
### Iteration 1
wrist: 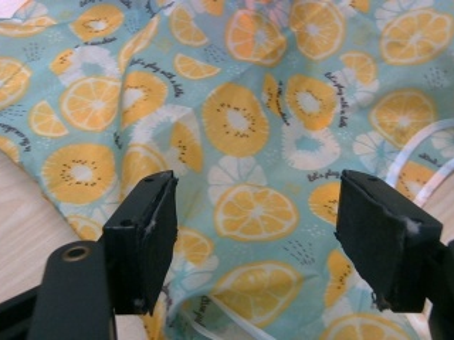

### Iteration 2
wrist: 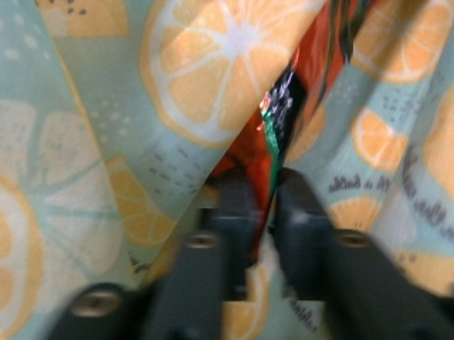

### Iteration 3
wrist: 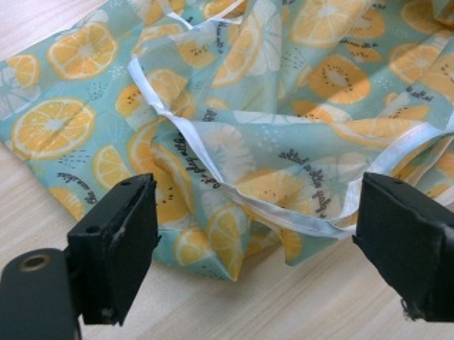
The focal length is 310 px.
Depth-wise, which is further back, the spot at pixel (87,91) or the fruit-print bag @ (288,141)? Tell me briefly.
the spot at pixel (87,91)

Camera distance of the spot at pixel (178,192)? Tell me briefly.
About 174 mm.

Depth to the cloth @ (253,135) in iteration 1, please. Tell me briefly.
Depth: 208 mm.

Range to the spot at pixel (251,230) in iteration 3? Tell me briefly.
It's 162 mm away.

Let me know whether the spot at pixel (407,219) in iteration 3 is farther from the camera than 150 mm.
No

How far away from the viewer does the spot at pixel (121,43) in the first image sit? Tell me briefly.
260 mm or so.

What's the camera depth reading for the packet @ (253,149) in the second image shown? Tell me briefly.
93 mm, roughly.

